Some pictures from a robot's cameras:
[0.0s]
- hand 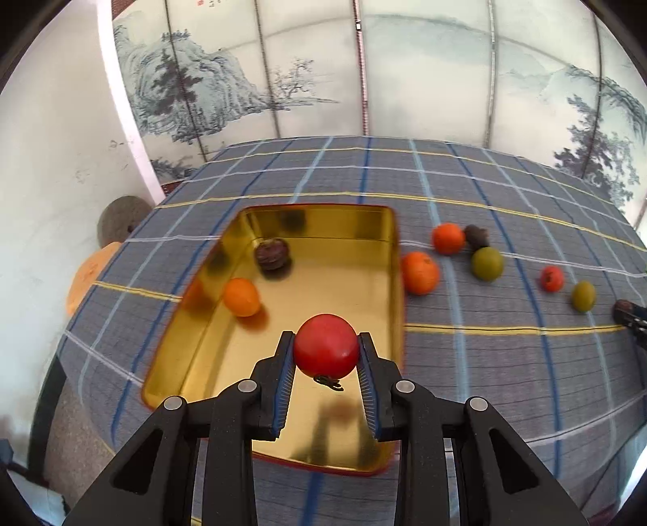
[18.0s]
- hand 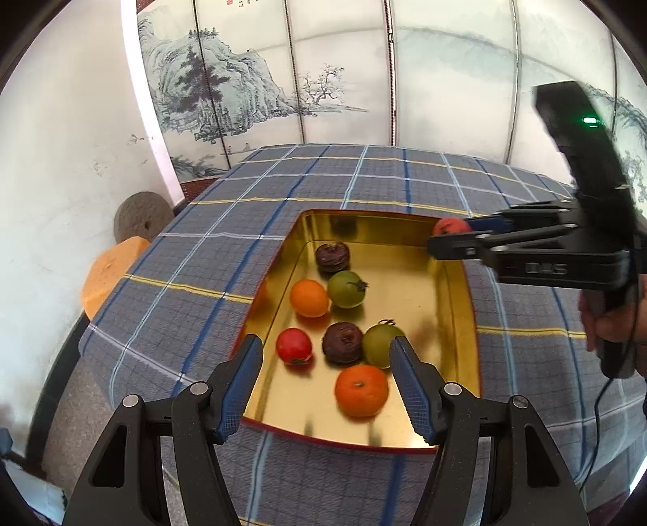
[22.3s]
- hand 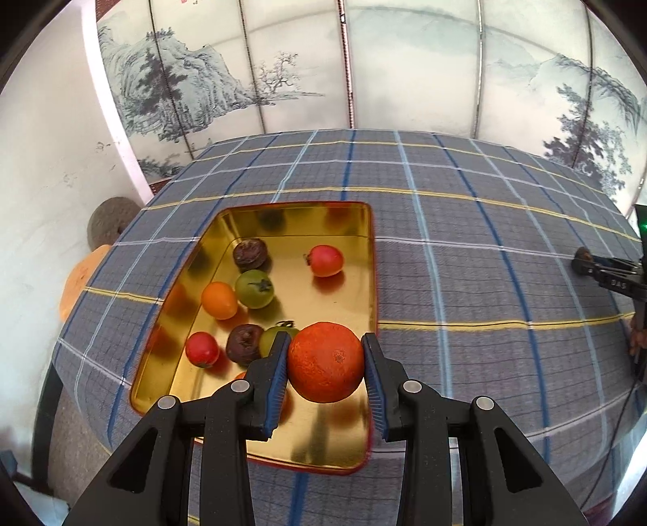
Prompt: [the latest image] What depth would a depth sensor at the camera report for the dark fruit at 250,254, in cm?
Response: Depth: 25.2 centimeters.

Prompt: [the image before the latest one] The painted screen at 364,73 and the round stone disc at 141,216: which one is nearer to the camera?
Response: The painted screen is closer.

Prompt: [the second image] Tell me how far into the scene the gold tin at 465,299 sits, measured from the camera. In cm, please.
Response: It's 18.8 centimeters away.

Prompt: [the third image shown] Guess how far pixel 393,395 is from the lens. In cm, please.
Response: 7.3 centimeters or so.

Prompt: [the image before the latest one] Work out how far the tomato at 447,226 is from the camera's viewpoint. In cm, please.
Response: Its depth is about 18.2 centimeters.

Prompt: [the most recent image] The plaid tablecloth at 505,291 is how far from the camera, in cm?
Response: Close to 21.1 centimeters.

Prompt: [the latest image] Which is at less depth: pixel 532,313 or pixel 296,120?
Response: Pixel 532,313 is nearer the lens.

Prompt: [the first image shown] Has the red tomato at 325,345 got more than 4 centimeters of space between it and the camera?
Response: Yes.

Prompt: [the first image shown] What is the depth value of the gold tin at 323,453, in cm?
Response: Maybe 14.1 centimeters.

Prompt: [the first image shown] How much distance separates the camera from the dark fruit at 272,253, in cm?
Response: It's 25.5 centimeters away.

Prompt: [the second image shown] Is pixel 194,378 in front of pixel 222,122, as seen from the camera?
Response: Yes.

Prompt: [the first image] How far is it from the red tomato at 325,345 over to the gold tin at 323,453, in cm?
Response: About 10.4 centimeters apart.

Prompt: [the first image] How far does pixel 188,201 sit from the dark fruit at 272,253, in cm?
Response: My estimate is 30.4 centimeters.

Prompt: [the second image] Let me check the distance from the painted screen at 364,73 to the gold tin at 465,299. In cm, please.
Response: My estimate is 95.5 centimeters.

